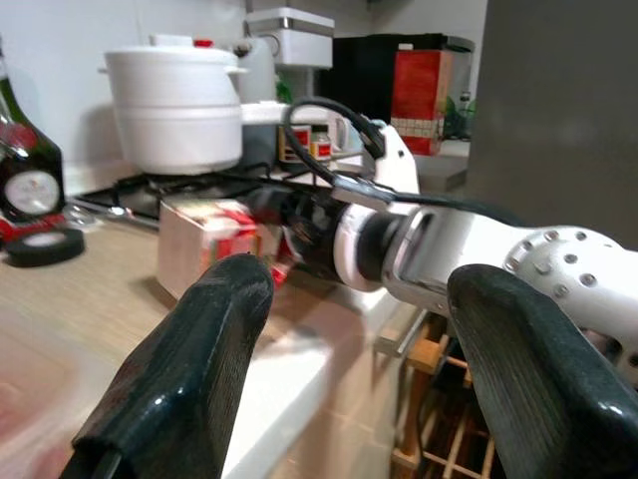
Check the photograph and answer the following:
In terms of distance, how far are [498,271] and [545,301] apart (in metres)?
0.016

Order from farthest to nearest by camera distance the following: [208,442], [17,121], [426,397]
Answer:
[426,397] → [17,121] → [208,442]

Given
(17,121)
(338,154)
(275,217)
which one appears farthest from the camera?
(338,154)

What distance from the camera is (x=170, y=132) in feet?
1.819

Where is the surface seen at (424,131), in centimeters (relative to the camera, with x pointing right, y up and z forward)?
(24.1, 25.7, 95.4)

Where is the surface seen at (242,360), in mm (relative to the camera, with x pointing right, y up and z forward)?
(-16, -25, 84)

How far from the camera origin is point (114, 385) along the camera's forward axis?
6.0cm

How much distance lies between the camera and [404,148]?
29.8cm

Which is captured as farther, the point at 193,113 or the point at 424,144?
the point at 424,144

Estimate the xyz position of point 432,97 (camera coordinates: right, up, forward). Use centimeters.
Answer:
(25.3, 32.8, 92.6)

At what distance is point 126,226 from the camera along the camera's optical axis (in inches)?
20.02

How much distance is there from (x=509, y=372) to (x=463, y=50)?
1.142 metres

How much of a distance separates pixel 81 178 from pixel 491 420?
28.29 inches

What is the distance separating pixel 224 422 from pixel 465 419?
672mm

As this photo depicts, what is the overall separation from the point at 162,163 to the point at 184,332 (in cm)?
55.5

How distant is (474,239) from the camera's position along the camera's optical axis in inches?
8.28

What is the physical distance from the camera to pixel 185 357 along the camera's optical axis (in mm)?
61

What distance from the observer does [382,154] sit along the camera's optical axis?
28.7 centimetres

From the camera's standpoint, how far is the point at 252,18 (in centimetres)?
89.4

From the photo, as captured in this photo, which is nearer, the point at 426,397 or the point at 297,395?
the point at 297,395

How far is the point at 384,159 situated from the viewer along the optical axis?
288mm

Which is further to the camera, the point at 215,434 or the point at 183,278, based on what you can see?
the point at 183,278

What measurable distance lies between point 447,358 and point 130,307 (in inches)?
15.65
